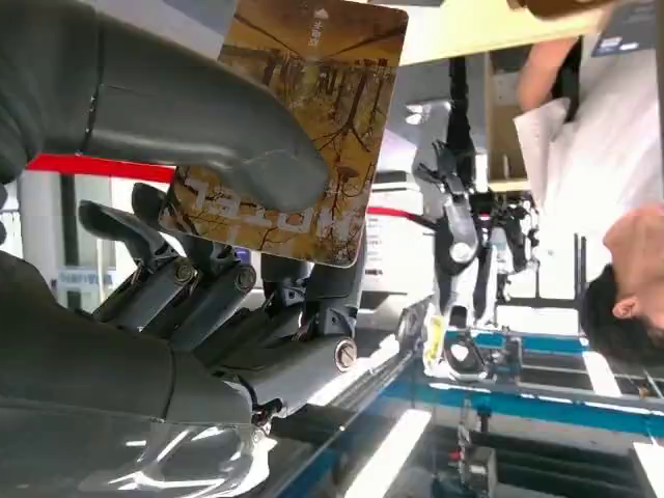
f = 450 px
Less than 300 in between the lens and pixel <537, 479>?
Yes.
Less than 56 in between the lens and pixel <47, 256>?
No.
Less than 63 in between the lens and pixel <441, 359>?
No.
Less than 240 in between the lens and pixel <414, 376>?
Yes.
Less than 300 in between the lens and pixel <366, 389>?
Yes.
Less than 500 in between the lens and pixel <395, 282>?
Yes.
